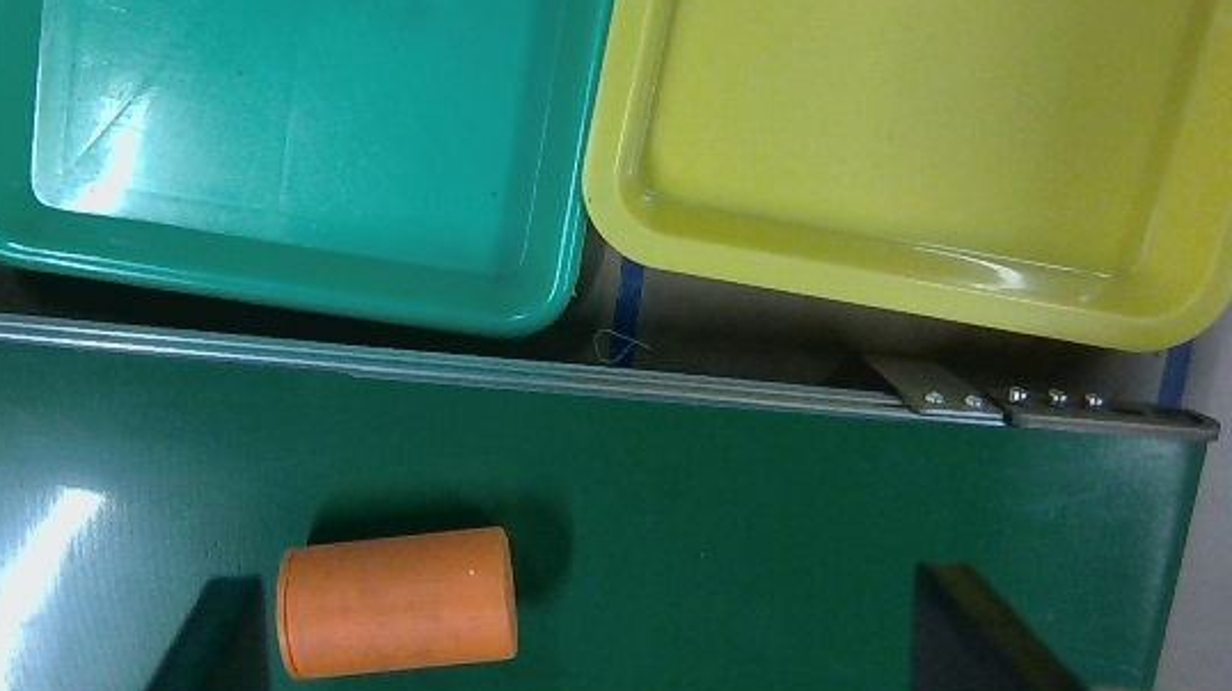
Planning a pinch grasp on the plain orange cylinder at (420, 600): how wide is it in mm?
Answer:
45 mm
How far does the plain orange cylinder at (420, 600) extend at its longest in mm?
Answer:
82 mm
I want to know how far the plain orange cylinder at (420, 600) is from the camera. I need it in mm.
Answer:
370 mm
